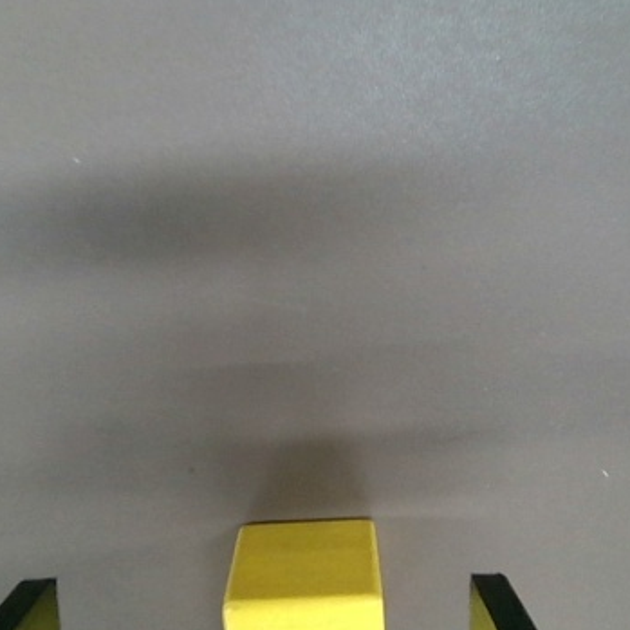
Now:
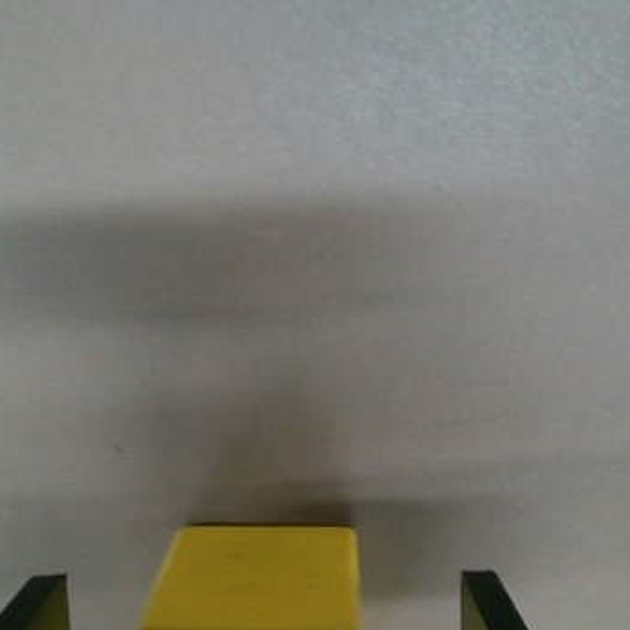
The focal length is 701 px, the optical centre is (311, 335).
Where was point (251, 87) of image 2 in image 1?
[282, 201]
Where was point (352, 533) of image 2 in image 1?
[372, 524]
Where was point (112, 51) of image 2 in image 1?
[176, 179]
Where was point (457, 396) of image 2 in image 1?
[447, 418]
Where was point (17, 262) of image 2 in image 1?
[110, 336]
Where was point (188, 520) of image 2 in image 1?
[247, 520]
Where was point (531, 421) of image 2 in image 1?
[504, 434]
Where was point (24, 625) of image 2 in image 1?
on the gripper
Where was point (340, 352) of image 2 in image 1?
[357, 391]
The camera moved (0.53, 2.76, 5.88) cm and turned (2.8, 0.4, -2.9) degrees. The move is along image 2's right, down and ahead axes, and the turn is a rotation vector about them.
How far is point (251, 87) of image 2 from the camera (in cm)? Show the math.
In image 1: (282, 201)
Lens distortion: small
With the camera's turn undone = (282, 201) rotated by (-2.8, -0.4, 2.9) degrees = (283, 235)
Parallax in y = 235 - 87 = 148 px
Pixels from centre = 235 - 335 = -100 px
Depth = (focal length * move down - pixels from centre * move ahead) / parallax = (701 * 2.76 - (-100) * 5.88) / 148 = (1934.76 - (-588)) / 148 = 2522.76 / 148 = 17.0 cm
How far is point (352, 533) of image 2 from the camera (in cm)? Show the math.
In image 1: (372, 524)
Lens distortion: small
With the camera's turn undone = (372, 524) rotated by (-2.8, -0.4, 2.9) degrees = (357, 564)
Parallax in y = 564 - 533 = 31 px
Pixels from centre = 564 - 335 = 229 px
Depth = (focal length * move down - pixels from centre * move ahead) / parallax = (701 * 2.76 - 229 * 5.88) / 31 = (1934.76 - 1346.52) / 31 = 588.24 / 31 = 19.0 cm
